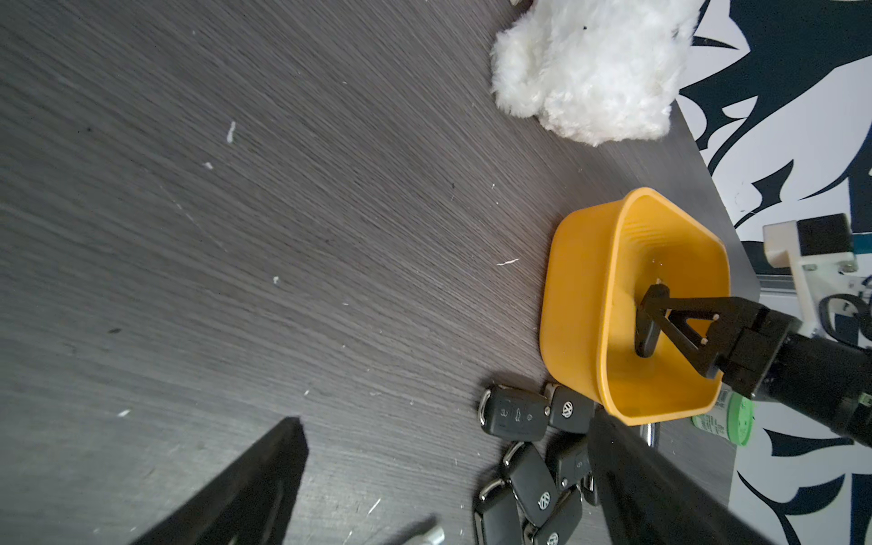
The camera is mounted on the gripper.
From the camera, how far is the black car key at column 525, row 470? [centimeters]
23.3 cm
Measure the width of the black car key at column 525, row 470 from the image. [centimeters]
3.3 cm
